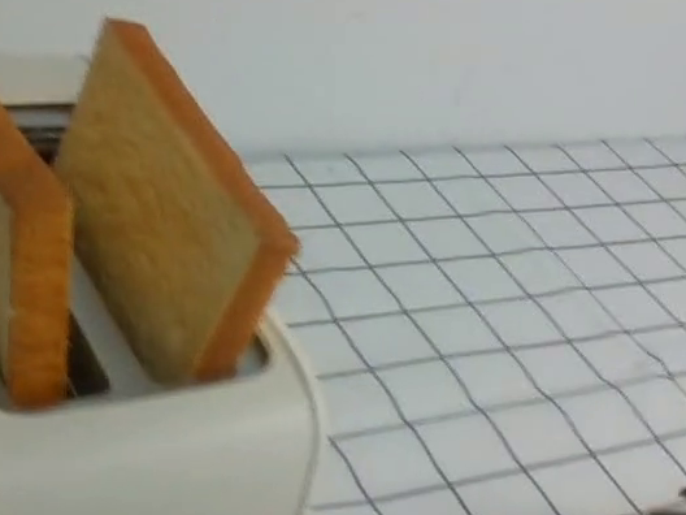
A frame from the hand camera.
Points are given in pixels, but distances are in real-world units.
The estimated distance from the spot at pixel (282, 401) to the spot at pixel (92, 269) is 8.3 cm.
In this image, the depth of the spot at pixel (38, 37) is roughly 63.9 cm.
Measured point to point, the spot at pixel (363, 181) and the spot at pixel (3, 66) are 36.2 cm apart.
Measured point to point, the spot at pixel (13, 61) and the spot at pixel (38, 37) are 19.7 cm apart.
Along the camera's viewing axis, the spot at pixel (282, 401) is 34.4 cm out.
